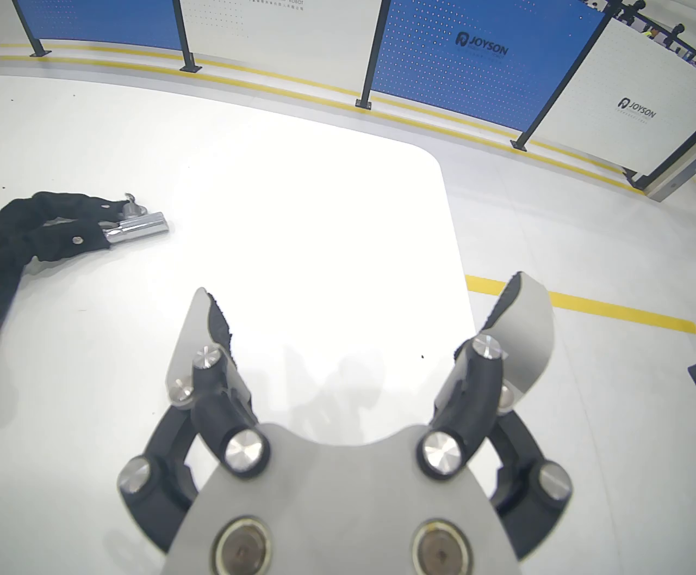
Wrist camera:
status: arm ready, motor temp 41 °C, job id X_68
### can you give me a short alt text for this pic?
open robot gripper over a white table with a black, fabric-covered chain lock

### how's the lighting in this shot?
it's very bright, with the middle of the white tabletop washed out.

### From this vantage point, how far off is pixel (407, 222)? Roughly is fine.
0.3 m.

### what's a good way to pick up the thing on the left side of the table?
grip the rigid metal end, since the black part looks floppy

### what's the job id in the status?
X_68

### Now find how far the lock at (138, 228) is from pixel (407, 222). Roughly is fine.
0.3 m.

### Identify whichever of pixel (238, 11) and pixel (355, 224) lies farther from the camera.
Pixel (238, 11).

